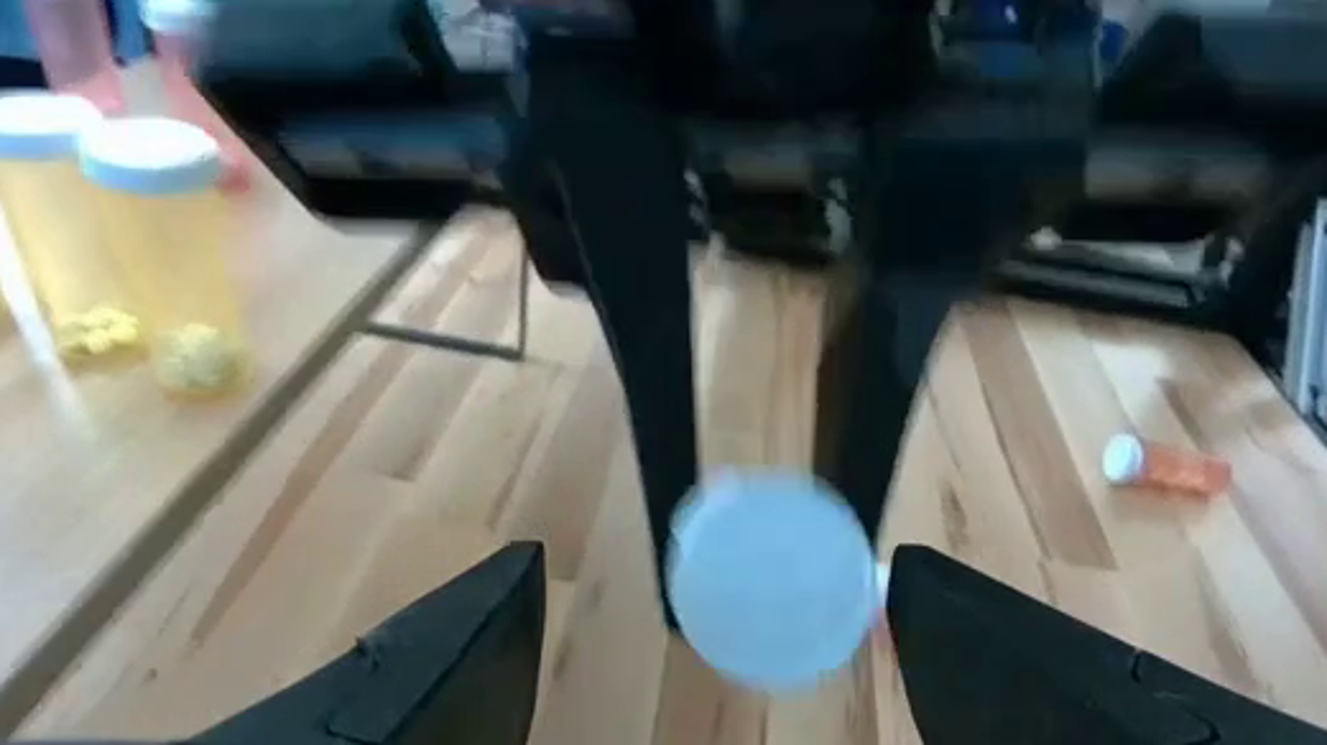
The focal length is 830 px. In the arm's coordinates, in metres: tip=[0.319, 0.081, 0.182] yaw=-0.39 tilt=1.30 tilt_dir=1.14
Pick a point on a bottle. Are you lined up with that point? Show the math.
Bottle: pixel (151, 162)
Where the gripper would land if it went straight down: (734, 584)
Error right in the picture ≈ -0.119 m
Error up in the picture ≈ 0.097 m
Picture right, in the arm's axes = (cos(yaw), sin(yaw)) = (cos(-0.39), sin(-0.39)) = (0.925, -0.380)
Picture up, in the arm's axes = (-sin(yaw), cos(yaw)) = (0.380, 0.925)
Move = error right * picture right + error up * picture up = -0.119 * (0.925, -0.380) + 0.097 * (0.380, 0.925) = (-0.073, 0.135) m
Target = tip + move = (0.319, 0.081) + (-0.073, 0.135) = (0.246, 0.216) m
Distance to move = sqrt((-0.073)^2 + 0.135^2) = 0.153 m
Lined up (within 0.02 m)? 0.153 >= 0.02, so no
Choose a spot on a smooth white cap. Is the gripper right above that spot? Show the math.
Smooth white cap: pixel (26, 123)
Where the gripper would land if it went straight down: (734, 584)
Error right in the picture ≈ -0.152 m
Error up in the picture ≈ 0.110 m
Picture right, in the arm's axes = (cos(yaw), sin(yaw)) = (cos(-0.39), sin(-0.39)) = (0.925, -0.380)
Picture up, in the arm's axes = (-sin(yaw), cos(yaw)) = (0.380, 0.925)
Move = error right * picture right + error up * picture up = -0.152 * (0.925, -0.380) + 0.110 * (0.380, 0.925) = (-0.099, 0.160) m
Target = tip + move = (0.319, 0.081) + (-0.099, 0.160) = (0.220, 0.241) m
Distance to move = sqrt((-0.099)^2 + 0.160^2) = 0.188 m
Lined up (within 0.02 m)? 0.188 >= 0.02, so no
